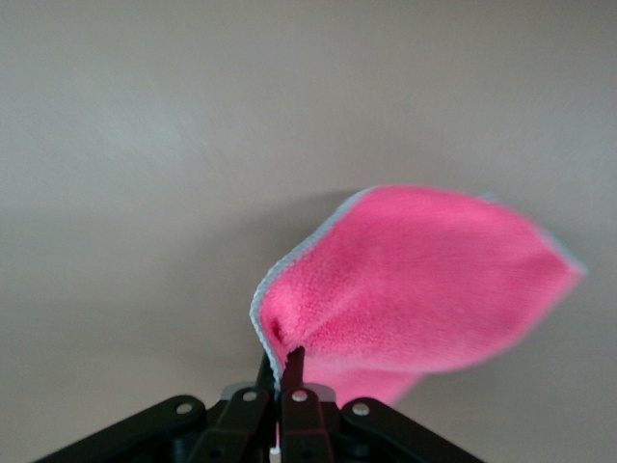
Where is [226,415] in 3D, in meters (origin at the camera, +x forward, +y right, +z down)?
(0.108, -0.025, 0.053)

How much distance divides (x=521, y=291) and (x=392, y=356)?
0.343 ft

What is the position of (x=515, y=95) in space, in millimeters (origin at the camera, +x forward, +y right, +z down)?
(257, 142, -95)

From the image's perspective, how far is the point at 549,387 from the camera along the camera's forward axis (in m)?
0.282

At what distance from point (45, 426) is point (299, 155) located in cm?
29.1

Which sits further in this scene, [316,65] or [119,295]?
[119,295]

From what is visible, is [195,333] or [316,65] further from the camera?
[195,333]

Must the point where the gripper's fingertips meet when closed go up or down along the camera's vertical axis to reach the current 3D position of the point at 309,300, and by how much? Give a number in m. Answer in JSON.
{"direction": "up", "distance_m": 0.027}

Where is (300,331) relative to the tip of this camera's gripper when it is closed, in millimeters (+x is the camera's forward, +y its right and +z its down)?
(4, 6, -16)

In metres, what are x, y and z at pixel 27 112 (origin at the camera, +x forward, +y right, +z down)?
(0.263, -0.202, -0.086)

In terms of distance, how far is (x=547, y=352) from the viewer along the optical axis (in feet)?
0.915

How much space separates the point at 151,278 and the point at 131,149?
94mm

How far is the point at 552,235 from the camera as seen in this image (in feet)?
0.881

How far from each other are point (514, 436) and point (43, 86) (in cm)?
43.5

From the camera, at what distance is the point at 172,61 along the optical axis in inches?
10.11

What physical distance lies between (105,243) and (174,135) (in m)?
0.095

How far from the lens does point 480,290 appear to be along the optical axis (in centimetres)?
24.6

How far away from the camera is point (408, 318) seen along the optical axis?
0.748 feet

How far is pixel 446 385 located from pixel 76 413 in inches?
11.39

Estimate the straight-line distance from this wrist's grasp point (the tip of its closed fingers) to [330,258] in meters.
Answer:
0.066

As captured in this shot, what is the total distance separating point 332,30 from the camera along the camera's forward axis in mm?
253

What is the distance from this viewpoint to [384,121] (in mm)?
260

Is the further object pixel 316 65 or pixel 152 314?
pixel 152 314

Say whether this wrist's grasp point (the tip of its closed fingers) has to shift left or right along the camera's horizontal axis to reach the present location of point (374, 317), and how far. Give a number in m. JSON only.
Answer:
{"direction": "right", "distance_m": 0.048}

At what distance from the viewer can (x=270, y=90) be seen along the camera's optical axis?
25.9 cm
